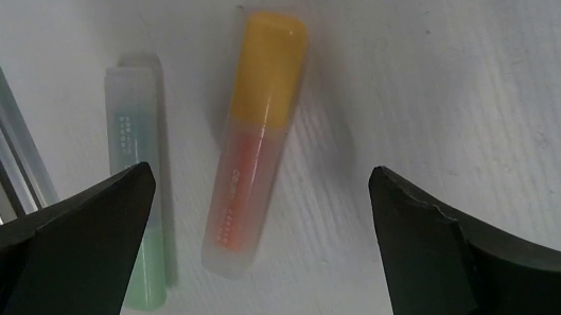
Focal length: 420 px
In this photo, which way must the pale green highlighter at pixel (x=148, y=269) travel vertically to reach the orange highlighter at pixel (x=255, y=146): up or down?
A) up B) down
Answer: A)
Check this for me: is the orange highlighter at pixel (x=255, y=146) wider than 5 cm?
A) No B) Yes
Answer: A)
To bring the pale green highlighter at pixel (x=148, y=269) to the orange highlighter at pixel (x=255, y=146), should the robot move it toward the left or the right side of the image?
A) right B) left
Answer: A)
